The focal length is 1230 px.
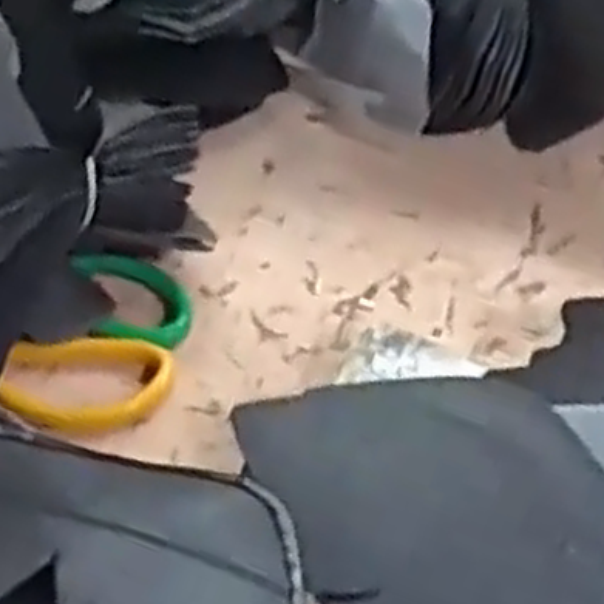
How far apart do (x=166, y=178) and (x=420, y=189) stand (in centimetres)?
14.2

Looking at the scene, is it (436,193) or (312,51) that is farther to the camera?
(312,51)

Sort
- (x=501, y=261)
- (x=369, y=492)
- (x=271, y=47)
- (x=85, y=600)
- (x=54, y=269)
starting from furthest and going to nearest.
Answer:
(x=271, y=47) → (x=501, y=261) → (x=54, y=269) → (x=369, y=492) → (x=85, y=600)

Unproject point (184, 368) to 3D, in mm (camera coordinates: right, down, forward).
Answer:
(-53, 30, 559)

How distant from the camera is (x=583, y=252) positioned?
610mm

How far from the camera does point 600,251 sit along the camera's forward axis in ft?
2.007

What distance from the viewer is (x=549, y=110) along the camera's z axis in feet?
2.080

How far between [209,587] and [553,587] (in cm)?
12.4

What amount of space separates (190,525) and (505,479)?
12.2 centimetres

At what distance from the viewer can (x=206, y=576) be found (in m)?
0.442

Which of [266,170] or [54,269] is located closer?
[54,269]

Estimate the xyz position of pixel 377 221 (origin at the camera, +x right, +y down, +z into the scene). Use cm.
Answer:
(3.8, -4.0, 62.9)

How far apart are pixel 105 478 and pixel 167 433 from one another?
0.198 ft

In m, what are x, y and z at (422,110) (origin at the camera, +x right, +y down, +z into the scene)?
(0.060, -0.096, 0.631)

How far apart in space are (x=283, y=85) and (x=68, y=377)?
0.775ft

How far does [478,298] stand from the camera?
0.591 metres

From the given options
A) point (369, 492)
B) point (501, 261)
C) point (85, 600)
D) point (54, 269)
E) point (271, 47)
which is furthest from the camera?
point (271, 47)

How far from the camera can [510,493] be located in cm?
46.8

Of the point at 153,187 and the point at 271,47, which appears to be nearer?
the point at 153,187

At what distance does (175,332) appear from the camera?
565 mm

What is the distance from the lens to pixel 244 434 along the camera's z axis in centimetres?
49.9

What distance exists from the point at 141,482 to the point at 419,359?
0.448 feet

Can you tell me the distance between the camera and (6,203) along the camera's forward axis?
19.93 inches
